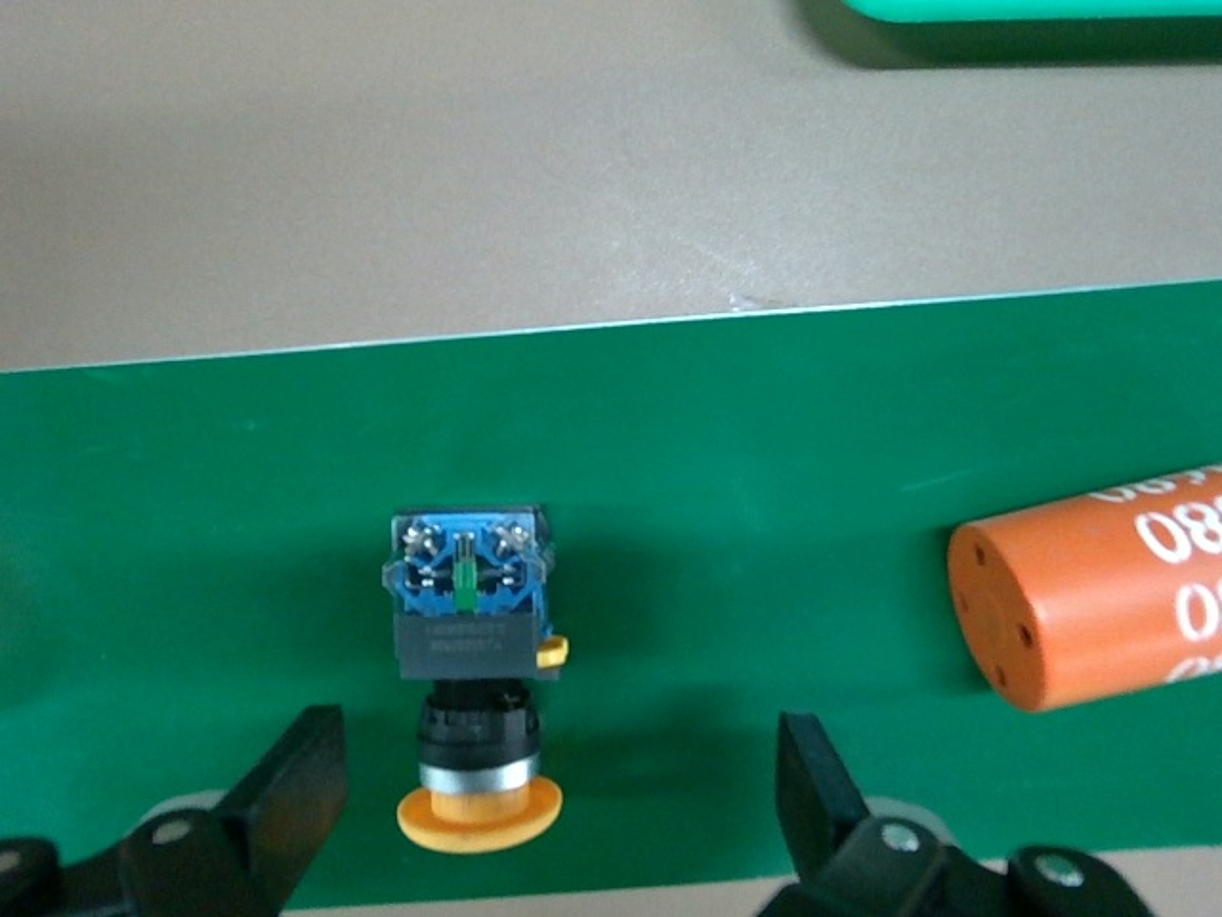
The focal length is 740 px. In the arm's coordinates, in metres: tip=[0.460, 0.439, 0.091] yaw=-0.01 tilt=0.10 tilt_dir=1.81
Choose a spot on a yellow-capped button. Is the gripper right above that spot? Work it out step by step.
Yellow-capped button: at (468, 648)
Spot straight below the gripper: (576, 689)
Gap right in the image ≈ -0.022 m
Gap up in the image ≈ 0.018 m
Image right, in the arm's axes = (cos(yaw), sin(yaw)) = (cos(-0.01), sin(-0.01)) = (1.000, -0.010)
Image up, in the arm's axes = (-sin(yaw), cos(yaw)) = (0.010, 1.000)
Move = gap right × image right + gap up × image up = -0.022 × (1.000, -0.010) + 0.018 × (0.010, 1.000) = (-0.022, 0.018) m
Goal = tip + move = (0.460, 0.439) + (-0.022, 0.018) = (0.438, 0.457) m
Distance to move = √((-0.022)² + 0.018²) = 0.028 m
Lined up (within 0.02 m)? 0.028 ≥ 0.02, so no
